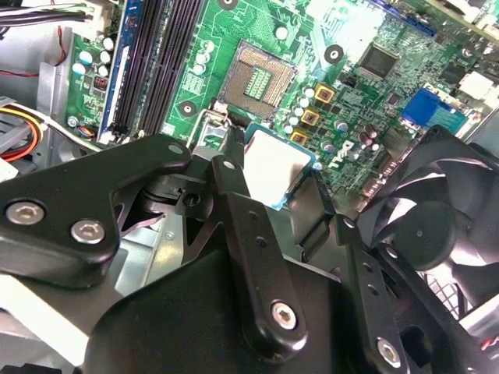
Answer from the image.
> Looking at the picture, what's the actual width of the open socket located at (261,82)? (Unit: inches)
1.6 inches
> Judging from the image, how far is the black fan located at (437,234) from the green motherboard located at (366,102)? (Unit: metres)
0.109 metres
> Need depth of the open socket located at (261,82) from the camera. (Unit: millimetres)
209 millimetres
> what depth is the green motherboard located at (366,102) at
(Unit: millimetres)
219 millimetres
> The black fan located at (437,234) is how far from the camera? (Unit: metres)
0.150 metres
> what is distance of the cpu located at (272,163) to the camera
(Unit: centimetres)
15.0 centimetres
